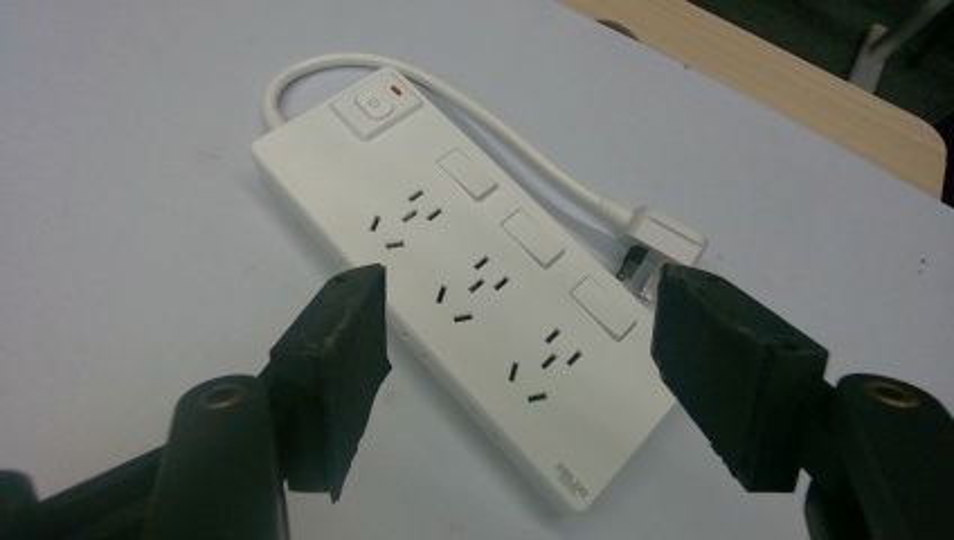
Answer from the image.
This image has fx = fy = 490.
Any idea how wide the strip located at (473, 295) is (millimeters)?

I'd say 88 millimeters.

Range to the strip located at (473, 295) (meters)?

The depth is 0.209 meters.

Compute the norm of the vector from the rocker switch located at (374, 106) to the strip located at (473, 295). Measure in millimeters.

Best guess: 108 millimeters.

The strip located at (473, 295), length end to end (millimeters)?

209 millimeters.

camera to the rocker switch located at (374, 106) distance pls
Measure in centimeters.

24.0 centimeters.

